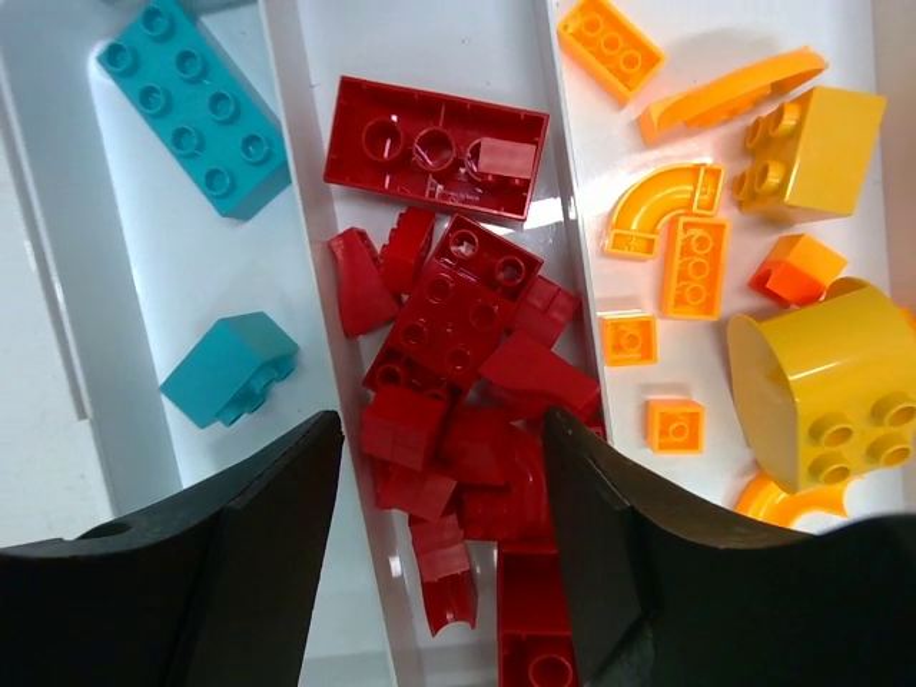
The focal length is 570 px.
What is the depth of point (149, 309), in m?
0.21
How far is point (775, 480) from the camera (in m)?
0.18
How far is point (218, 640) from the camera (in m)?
0.07
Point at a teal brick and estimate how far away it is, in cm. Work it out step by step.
Pixel: (173, 78)
Opposite edges: (162, 140), (238, 80)
Apparent size = √((238 − 162)² + (140 − 80)²) = 97 px
Physical size ≈ 3.1 cm
Depth = focal length × physical size / apparent size = 570 × 3.1 / 97 = 18.2 cm
